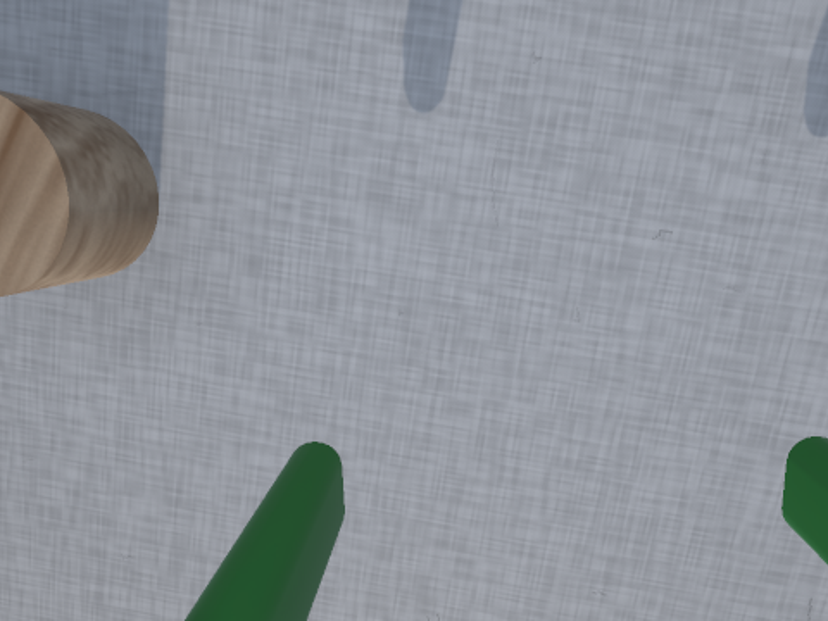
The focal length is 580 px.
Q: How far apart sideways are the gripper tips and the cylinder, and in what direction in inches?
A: 4.5 in to the left
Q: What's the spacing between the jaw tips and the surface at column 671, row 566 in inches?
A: 3.1 in
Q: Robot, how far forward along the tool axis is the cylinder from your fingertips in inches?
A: 0.7 in
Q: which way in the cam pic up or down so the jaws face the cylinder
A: up
